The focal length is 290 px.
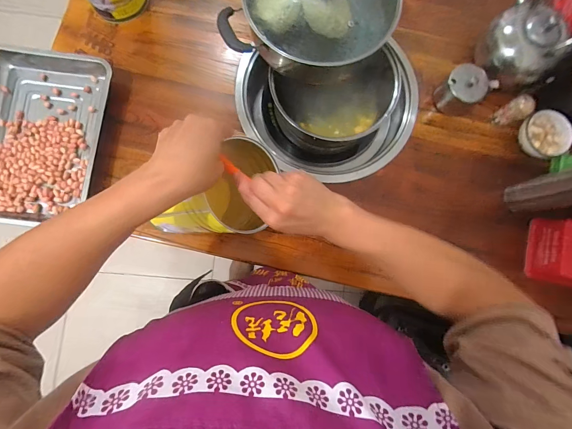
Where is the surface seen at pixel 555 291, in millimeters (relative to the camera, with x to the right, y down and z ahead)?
(517, 148, 555)

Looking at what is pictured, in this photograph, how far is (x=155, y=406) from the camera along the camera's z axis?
0.180 meters

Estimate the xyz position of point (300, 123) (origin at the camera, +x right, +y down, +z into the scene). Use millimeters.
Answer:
(31, -200, 633)

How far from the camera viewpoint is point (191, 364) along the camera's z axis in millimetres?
210

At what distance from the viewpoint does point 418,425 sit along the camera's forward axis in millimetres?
191

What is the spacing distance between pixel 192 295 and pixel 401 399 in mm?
315

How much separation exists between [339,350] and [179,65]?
0.651m

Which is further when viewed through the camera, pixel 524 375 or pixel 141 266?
pixel 141 266

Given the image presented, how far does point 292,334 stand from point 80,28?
780mm

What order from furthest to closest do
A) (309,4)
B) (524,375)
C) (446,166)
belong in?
(446,166) > (309,4) > (524,375)

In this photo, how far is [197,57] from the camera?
63.5 centimetres

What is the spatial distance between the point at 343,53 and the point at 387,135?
0.194 meters

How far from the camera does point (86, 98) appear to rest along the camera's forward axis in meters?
0.606

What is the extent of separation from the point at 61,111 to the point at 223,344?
2.113ft

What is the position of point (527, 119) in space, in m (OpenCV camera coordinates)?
(0.490, -0.193, 0.588)

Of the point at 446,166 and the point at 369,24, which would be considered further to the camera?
the point at 446,166

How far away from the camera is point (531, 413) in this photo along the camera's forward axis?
0.203m

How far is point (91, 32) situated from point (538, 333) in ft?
2.947

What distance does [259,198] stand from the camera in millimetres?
325

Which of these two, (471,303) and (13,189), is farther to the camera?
(13,189)

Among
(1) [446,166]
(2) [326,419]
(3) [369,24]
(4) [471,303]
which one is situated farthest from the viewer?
(1) [446,166]

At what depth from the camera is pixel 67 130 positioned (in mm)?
597

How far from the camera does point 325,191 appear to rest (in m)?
0.331
